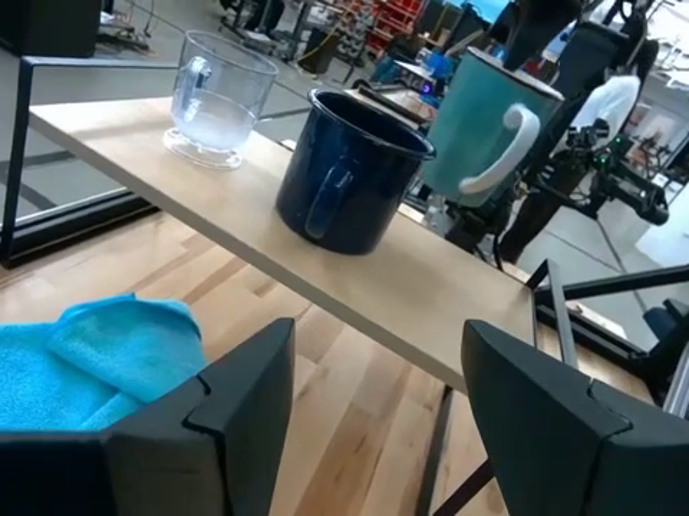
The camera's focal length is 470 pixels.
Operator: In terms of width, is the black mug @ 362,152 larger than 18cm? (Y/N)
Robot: N
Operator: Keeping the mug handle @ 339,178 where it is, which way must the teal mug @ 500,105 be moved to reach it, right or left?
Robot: Left
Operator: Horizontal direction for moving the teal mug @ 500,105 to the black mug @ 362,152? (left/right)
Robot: Left
